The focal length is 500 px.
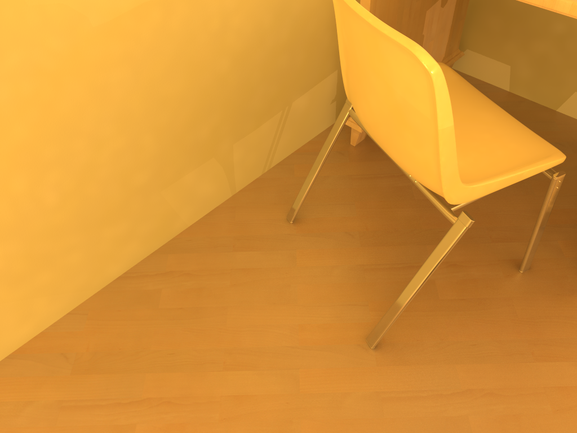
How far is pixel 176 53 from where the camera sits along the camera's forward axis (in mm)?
1248

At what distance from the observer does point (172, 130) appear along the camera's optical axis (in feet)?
4.50

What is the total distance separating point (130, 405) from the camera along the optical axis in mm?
1248

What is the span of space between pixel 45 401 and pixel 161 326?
0.33 m

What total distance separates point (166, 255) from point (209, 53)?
625 mm

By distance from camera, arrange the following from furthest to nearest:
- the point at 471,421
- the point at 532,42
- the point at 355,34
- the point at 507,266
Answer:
the point at 532,42 > the point at 507,266 > the point at 471,421 > the point at 355,34

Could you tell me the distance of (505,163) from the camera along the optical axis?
1.15m

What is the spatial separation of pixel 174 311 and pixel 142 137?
494mm

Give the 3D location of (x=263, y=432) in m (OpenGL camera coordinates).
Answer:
(-0.06, -0.51, -1.19)

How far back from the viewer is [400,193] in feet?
5.55

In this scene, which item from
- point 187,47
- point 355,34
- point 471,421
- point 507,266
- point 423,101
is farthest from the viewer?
point 507,266

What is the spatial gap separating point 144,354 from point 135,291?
0.21m

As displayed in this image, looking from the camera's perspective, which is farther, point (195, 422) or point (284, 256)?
point (284, 256)

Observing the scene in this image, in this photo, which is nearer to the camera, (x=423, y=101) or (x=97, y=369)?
(x=423, y=101)

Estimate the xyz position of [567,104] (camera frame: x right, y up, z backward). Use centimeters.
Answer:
(106, 43, -191)

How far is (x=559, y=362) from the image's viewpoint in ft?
4.17

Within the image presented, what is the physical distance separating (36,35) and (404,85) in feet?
2.38

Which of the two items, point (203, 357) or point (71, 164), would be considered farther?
point (203, 357)

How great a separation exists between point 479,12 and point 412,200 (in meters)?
0.86

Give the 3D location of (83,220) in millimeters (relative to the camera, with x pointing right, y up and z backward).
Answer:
(-536, -11, -1304)

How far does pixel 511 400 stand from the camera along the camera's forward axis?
121cm

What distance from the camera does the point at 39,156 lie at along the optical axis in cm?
112

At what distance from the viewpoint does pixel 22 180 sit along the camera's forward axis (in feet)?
3.68
